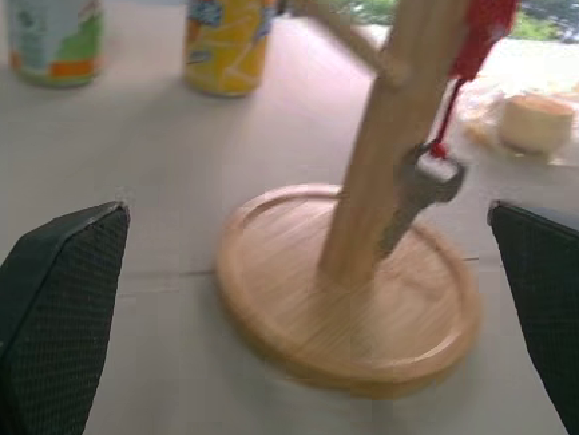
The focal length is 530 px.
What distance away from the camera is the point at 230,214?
0.288 m

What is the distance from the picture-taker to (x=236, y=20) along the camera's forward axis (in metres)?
0.374

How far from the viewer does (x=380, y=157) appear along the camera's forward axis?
21.8cm

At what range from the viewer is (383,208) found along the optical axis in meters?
0.232

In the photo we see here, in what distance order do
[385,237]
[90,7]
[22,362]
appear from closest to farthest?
1. [22,362]
2. [385,237]
3. [90,7]

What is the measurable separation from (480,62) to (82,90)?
29.3cm

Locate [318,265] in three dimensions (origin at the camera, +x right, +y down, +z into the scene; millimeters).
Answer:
(14, 23, 253)

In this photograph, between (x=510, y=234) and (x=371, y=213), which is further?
(x=371, y=213)

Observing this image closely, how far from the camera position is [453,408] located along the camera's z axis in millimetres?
216

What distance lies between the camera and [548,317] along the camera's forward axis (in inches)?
3.35

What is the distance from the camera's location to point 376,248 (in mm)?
246

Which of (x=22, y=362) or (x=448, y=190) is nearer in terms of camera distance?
(x=22, y=362)

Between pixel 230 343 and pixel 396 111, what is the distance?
11.5 cm

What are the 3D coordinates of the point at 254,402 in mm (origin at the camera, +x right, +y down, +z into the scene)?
(-13, 69, 200)

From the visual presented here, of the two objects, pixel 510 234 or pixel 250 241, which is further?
pixel 250 241

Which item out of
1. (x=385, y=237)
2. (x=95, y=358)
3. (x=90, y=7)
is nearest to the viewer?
(x=95, y=358)

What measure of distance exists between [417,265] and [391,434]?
0.093 meters

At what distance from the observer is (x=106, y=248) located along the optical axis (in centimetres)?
8.9

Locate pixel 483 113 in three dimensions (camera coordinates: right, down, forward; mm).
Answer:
(160, -87, 439)

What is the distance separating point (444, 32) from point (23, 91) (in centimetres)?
30.4

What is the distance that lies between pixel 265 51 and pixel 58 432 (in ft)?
1.237

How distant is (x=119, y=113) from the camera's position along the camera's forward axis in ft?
1.185

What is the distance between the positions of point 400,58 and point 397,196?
60 millimetres
